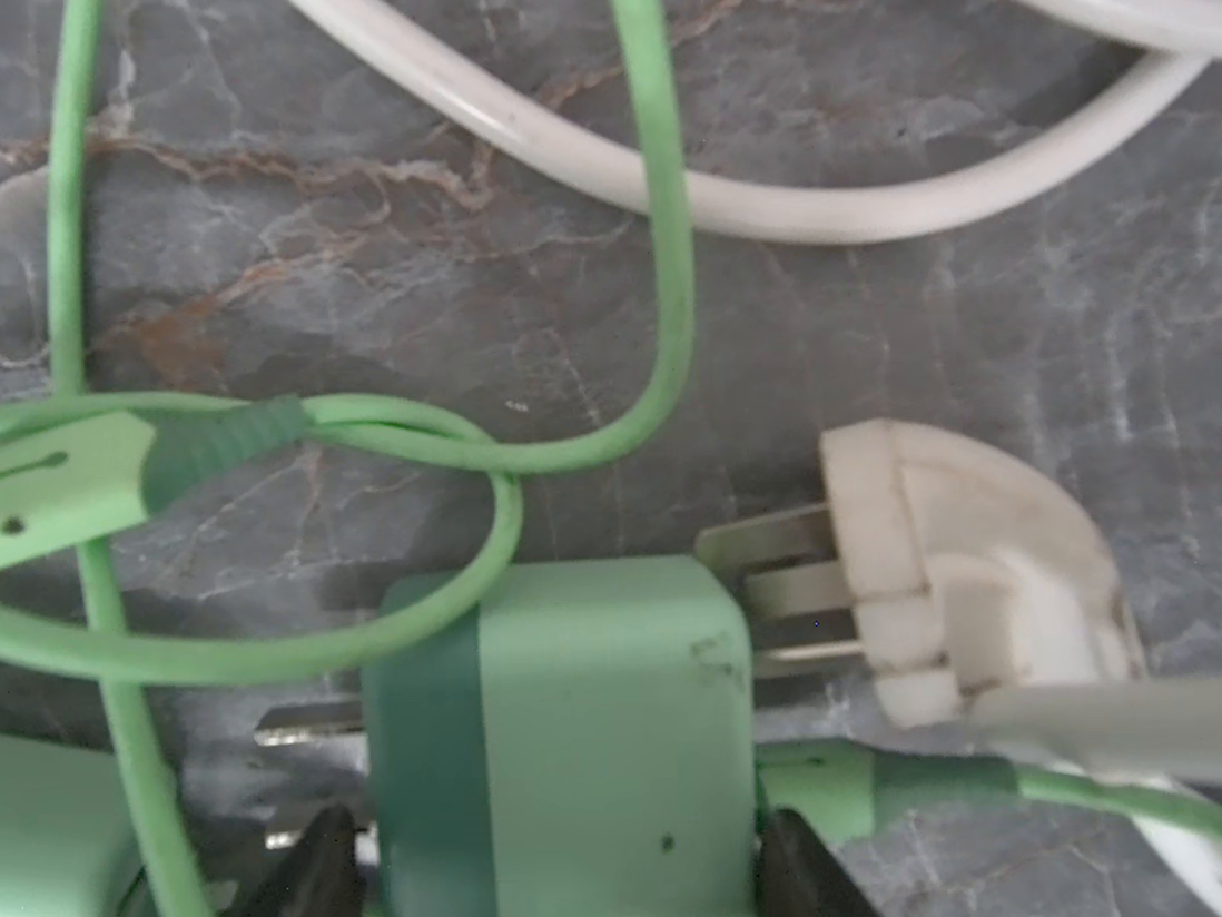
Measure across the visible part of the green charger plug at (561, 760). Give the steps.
Real span: about 4.5 cm
Edge pixels: (369, 782), (753, 739)
Apparent span = sqrt((753 - 369)^2 + (782 - 739)^2) = 386 px
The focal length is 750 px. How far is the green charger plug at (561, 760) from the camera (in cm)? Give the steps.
Depth = focal length * real span / apparent span = 750 * 4.5 / 386 = 8.7 cm
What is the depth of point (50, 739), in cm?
11.0
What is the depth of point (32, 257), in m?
0.101
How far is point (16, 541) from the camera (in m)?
0.085
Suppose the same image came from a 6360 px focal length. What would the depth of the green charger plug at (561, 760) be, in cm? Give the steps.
Depth = focal length * real span / apparent span = 6360 * 4.5 / 386 = 74.1 cm
